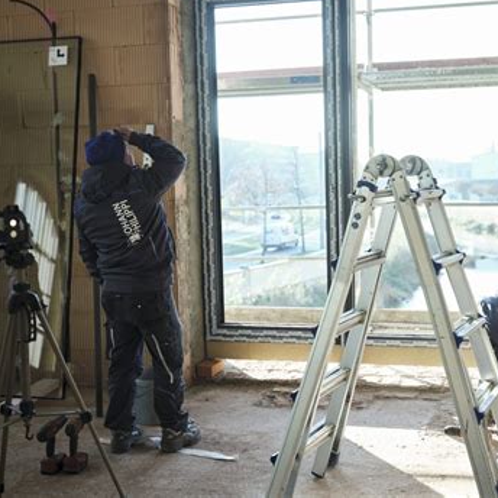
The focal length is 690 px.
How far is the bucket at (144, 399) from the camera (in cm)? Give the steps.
Edges: (143, 369), (150, 426)
True span ≈ 29.7 cm
Span in pixels = sqrt((150 - 143)^2 + (426 - 369)^2) = 57 px
Depth = focal length * true span / span in pixels = 690 * 29.7 / 57 = 359.5 cm
